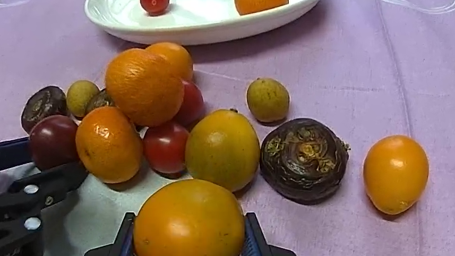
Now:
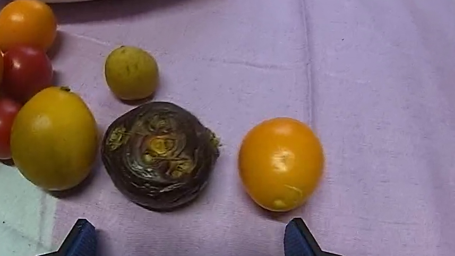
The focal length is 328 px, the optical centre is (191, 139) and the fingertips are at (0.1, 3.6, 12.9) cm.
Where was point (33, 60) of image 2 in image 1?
[189, 90]
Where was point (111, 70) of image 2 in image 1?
[254, 97]
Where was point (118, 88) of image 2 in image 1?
[259, 112]
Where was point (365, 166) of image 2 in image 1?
[454, 162]
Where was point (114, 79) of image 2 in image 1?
[256, 105]
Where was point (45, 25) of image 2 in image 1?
[185, 64]
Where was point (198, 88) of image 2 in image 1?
[319, 110]
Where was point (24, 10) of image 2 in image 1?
[164, 51]
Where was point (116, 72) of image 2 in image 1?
[258, 98]
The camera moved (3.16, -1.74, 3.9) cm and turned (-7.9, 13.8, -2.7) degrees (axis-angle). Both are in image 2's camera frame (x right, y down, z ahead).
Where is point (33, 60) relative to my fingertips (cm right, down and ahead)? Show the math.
Match in image 1: (189, 90)
Lens distortion: too large to triangulate
Depth ≈ 14.9 cm
Right of the camera ≈ -8.0 cm
Down from the camera ≈ -4.0 cm
From the fingertips = (right, down, depth) − fingertips = (-8.0, -4.0, 14.9) − (0.1, 3.6, 12.9) = (-8.1, -7.6, 2.0) cm
If I closed now, would that point be between the fingertips? no
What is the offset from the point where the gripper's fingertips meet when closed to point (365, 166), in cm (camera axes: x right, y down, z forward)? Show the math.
Match in image 1: (454, 162)
Lens distortion: too large to triangulate
Depth ≈ 14.5 cm
Right of the camera ≈ 8.6 cm
Down from the camera ≈ 1.3 cm
From the fingertips = (right, down, depth) − fingertips = (8.6, 1.3, 14.5) − (0.1, 3.6, 12.9) = (8.5, -2.3, 1.6) cm
If I closed now, would that point be between the fingertips? no
